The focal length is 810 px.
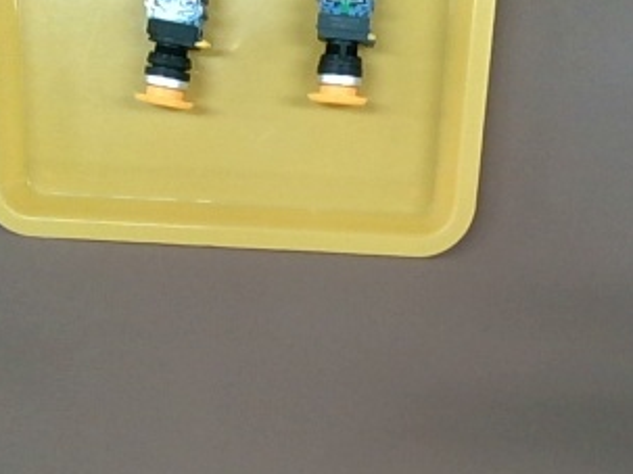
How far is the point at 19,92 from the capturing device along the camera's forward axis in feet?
1.84

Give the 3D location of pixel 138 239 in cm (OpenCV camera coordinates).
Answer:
(-12.0, 0.2, 55.2)

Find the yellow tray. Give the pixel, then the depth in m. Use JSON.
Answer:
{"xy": [13, 30], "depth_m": 0.550}

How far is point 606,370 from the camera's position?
1.916 feet

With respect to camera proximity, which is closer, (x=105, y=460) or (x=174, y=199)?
(x=174, y=199)

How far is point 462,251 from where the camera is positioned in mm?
571

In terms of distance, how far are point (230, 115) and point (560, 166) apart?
229 millimetres

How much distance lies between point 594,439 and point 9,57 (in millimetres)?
497

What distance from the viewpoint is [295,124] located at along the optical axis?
1.836ft

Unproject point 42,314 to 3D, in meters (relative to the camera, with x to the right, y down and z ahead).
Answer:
(-0.200, 0.057, 0.592)

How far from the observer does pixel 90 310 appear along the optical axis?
59.0 cm

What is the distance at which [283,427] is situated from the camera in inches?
23.71

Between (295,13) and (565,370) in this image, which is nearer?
(295,13)

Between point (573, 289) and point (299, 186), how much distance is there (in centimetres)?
20.8

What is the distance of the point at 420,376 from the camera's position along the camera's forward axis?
0.59 m

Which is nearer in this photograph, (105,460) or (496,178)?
(496,178)

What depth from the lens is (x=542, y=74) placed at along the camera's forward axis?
54.6cm
